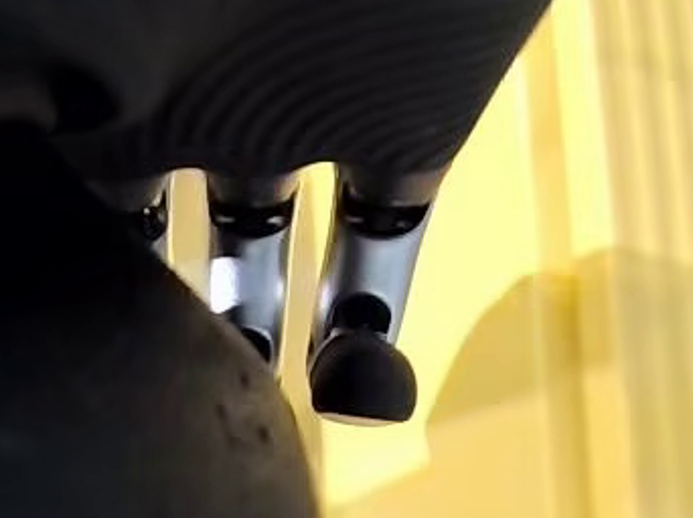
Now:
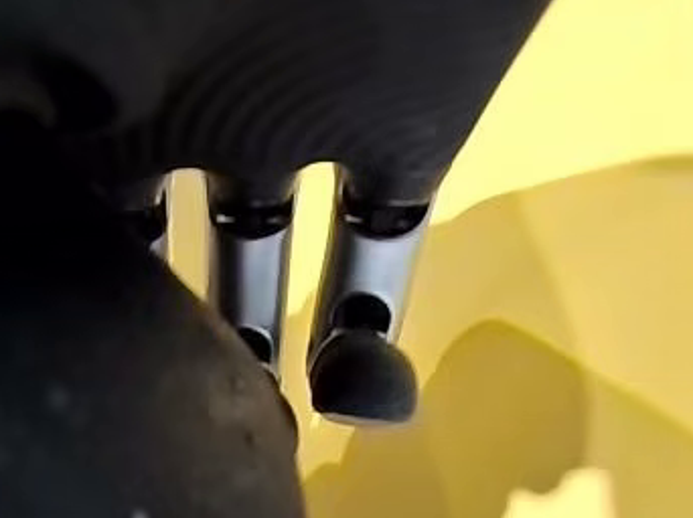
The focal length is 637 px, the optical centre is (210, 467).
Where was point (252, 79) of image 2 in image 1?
on the gripper
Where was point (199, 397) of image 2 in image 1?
on the gripper
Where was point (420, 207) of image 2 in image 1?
on the gripper
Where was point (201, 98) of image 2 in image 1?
on the gripper
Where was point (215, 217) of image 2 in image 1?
on the gripper
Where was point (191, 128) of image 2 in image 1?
on the gripper
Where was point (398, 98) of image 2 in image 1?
on the gripper
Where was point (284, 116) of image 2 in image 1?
on the gripper
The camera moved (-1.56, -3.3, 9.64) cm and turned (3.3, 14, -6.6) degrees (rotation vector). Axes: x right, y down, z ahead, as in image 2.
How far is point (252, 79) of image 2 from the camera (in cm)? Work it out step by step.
Same point in image 1: it moves with the camera, so can't triangulate
Depth ≈ 6.5 cm
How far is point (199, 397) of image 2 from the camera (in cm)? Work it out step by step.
Same point in image 1: it moves with the camera, so can't triangulate
Depth ≈ 6.2 cm
